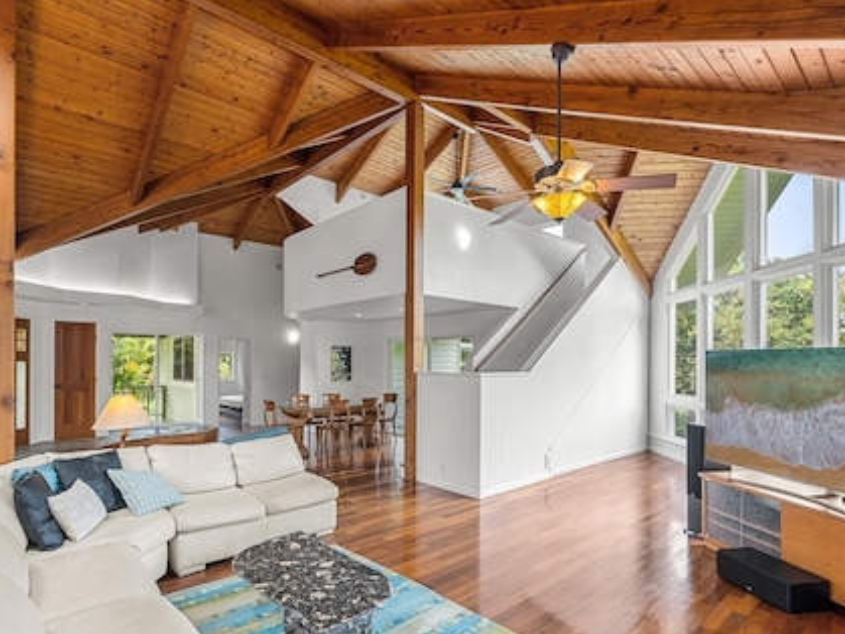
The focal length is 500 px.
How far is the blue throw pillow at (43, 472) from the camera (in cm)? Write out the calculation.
Edges: (11, 477), (58, 477)
True size ≈ 30.7 cm
Apparent size = 58 - 11 = 47 px
Depth = focal length × true size / apparent size = 500 × 30.7 / 47 = 326.6 cm
